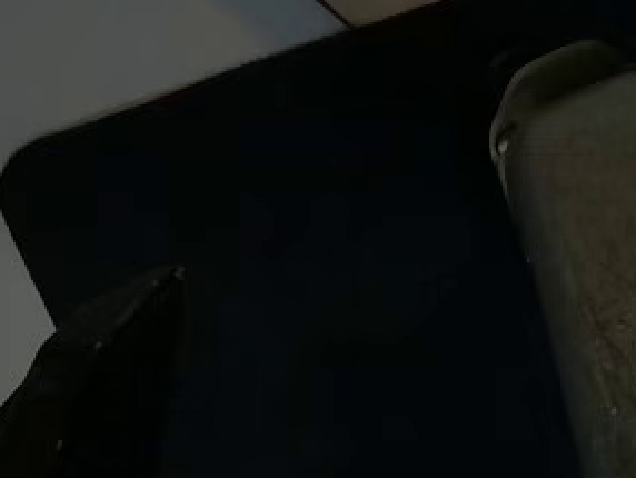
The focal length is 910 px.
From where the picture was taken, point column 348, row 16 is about 0.563 meters away.
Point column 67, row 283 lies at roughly 0.608 meters from the camera.
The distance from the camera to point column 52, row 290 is 0.608 meters.
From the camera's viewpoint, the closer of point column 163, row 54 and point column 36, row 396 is point column 36, row 396.
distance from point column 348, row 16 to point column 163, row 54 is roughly 0.118 meters
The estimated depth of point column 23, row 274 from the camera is 0.603 meters.
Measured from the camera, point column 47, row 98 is 0.576 meters away.
